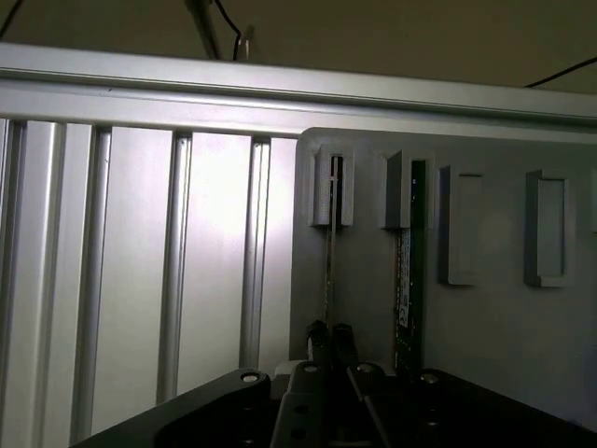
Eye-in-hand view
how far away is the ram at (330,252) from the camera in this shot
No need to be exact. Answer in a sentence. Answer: I'd estimate 17cm.
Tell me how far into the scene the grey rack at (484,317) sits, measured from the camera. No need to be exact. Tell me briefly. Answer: Roughly 18cm from the viewpoint.
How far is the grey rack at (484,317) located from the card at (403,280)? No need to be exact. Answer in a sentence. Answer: It's about 5cm.
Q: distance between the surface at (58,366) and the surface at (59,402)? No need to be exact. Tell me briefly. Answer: About 2cm apart.
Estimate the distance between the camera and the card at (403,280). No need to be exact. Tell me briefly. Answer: 17cm.
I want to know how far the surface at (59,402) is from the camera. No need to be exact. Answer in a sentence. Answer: Its depth is about 18cm.
